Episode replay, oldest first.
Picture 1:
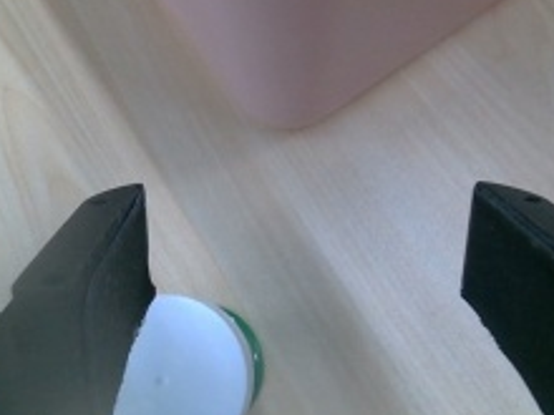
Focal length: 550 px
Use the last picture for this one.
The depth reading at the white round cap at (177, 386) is 129 millimetres.
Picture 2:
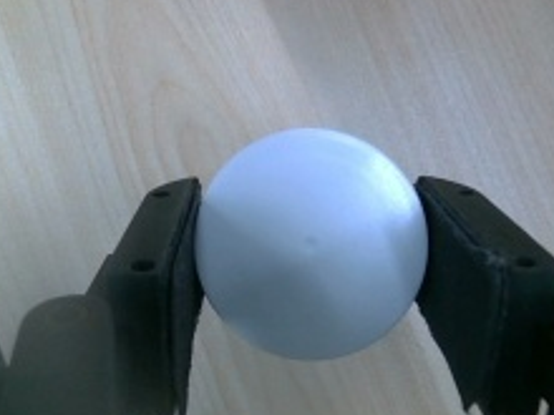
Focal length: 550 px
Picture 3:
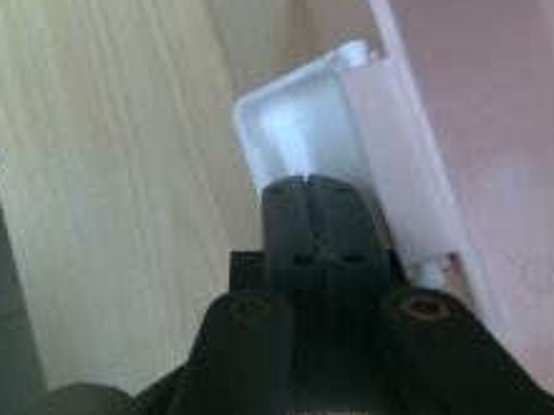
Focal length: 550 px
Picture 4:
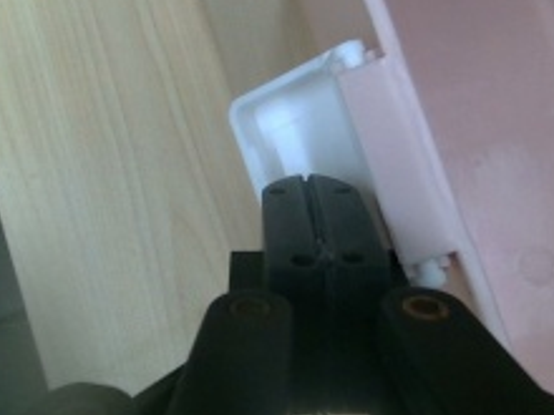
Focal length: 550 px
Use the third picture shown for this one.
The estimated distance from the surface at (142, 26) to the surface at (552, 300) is 188 millimetres.
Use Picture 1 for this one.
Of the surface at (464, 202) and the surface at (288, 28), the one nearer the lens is the surface at (288, 28).
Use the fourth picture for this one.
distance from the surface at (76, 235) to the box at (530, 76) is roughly 184 millimetres
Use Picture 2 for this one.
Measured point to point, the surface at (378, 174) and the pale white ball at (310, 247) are 17 millimetres apart.
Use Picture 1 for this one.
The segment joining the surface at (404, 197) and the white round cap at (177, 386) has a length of 103 millimetres.
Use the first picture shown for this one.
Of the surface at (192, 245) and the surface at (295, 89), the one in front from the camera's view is the surface at (295, 89).
